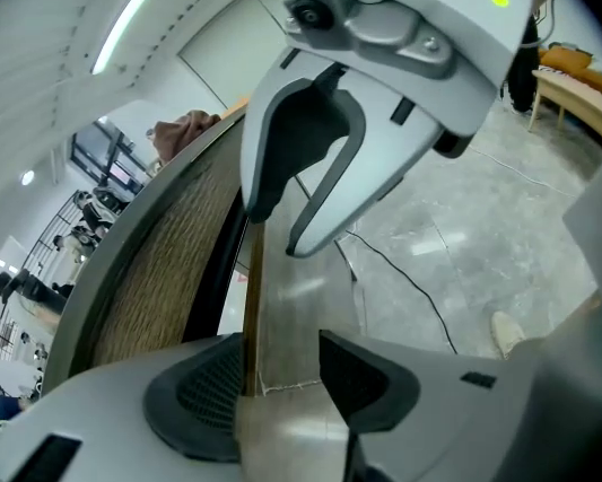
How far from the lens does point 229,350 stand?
68 millimetres

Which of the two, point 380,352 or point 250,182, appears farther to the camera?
point 250,182

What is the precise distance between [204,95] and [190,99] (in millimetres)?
339

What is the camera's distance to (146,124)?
2450 millimetres

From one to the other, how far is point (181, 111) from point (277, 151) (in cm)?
427.3

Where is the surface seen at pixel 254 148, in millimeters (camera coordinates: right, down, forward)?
(-28, -58, 96)

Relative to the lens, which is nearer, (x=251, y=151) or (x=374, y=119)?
(x=374, y=119)

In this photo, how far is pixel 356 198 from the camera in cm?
7.8

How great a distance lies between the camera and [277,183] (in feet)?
0.383

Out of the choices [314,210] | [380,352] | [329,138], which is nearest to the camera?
[380,352]

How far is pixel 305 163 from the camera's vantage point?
0.412ft

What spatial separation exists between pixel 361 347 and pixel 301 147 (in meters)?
0.128

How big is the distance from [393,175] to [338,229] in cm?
3.7

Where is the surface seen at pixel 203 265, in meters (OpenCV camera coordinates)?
(-0.068, 0.018, 0.107)

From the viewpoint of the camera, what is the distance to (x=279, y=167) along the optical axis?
11.1 cm

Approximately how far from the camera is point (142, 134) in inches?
102.31

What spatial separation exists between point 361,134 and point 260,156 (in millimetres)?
60

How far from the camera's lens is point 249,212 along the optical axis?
0.115 meters

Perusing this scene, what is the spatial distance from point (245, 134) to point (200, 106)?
4.042 metres

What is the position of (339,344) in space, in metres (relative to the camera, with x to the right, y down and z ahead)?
(0.020, 0.051, 0.075)

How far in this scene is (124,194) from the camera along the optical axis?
3.070 metres

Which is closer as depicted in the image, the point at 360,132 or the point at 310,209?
the point at 360,132

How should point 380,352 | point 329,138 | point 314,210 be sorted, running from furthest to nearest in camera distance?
1. point 329,138
2. point 314,210
3. point 380,352
